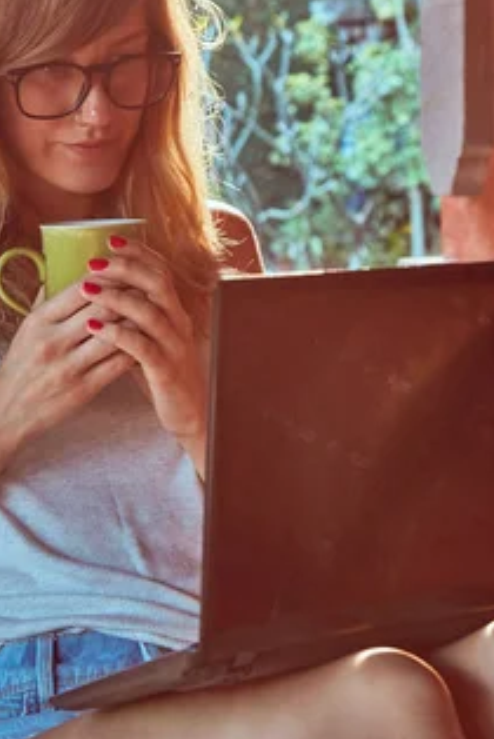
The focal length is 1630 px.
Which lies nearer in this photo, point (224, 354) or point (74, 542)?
point (224, 354)

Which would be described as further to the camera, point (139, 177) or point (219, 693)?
point (139, 177)

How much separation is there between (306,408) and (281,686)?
23 centimetres

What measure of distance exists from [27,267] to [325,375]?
21.9 inches

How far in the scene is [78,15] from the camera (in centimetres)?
156

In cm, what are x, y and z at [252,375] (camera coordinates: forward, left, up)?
(113, 0, 0)

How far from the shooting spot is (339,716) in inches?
47.8

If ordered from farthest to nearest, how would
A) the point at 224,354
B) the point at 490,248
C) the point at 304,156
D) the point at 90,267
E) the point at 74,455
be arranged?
the point at 304,156 > the point at 490,248 > the point at 74,455 > the point at 90,267 > the point at 224,354

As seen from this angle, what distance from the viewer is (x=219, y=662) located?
120 cm

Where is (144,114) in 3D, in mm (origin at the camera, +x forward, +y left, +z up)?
(1728, 109, 272)

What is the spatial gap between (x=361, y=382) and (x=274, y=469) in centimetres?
9

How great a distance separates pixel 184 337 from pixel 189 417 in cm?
11

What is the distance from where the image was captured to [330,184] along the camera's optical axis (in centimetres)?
656

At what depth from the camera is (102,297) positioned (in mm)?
1315

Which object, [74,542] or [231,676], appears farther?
[74,542]

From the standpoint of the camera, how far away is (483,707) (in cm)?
135

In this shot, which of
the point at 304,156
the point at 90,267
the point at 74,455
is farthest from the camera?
the point at 304,156

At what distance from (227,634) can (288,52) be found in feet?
17.8

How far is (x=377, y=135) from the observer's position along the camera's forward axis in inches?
256

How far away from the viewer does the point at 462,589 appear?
4.30ft

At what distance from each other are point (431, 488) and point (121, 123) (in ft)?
1.85

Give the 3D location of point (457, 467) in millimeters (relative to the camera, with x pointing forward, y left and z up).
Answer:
(1248, -160, -74)

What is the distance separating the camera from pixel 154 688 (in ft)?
3.97
